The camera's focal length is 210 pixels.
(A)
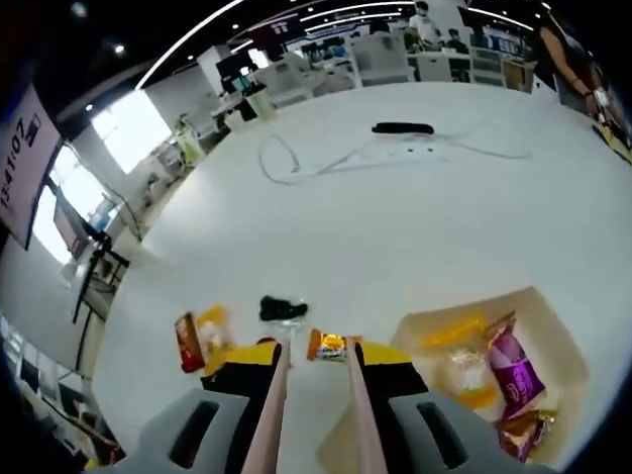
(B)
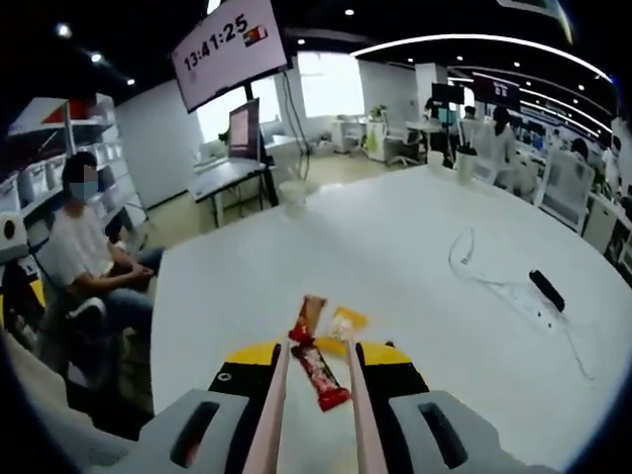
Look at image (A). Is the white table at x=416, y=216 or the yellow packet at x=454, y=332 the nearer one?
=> the yellow packet
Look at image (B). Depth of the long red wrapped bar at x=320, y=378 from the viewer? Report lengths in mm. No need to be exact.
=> 211 millimeters
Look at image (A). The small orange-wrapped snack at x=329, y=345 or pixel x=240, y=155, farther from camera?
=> pixel x=240, y=155
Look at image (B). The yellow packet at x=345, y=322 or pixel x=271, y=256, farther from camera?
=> pixel x=271, y=256
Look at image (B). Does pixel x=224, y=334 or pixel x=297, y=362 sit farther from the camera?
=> pixel x=224, y=334
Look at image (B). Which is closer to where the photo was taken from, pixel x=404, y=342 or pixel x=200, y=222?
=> pixel x=404, y=342
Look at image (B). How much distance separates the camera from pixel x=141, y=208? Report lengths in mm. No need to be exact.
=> 2906 millimeters
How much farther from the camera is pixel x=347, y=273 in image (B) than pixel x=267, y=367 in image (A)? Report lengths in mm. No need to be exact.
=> 300 millimeters
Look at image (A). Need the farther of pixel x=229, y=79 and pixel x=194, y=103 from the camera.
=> pixel x=194, y=103
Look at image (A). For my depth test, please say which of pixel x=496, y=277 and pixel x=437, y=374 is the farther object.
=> pixel x=496, y=277
